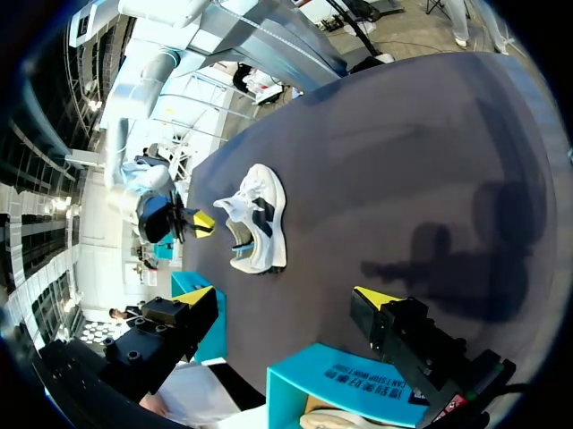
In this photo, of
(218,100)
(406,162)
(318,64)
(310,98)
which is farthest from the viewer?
(218,100)

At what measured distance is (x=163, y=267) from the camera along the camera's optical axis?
4971 mm

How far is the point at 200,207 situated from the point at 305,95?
0.756m

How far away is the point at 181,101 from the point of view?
2830 mm

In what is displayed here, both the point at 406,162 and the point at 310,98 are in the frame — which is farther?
the point at 310,98

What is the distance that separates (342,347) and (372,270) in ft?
0.567

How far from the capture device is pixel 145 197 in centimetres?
35.9

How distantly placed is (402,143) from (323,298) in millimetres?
342

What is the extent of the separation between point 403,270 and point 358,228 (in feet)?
0.374

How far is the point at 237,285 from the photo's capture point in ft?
1.925

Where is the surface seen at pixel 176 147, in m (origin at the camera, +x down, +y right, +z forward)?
(-1.852, -2.826, 4.122)

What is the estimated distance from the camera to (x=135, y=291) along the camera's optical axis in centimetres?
487.0

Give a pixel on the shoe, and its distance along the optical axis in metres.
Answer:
(258, 219), 0.410 metres

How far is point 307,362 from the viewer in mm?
270

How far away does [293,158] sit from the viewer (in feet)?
1.557

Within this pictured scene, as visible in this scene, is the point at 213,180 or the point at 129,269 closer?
the point at 213,180

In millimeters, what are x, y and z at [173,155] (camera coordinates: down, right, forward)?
(-1543, -2745, 3890)

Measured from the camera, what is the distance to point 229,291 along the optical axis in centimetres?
62.1
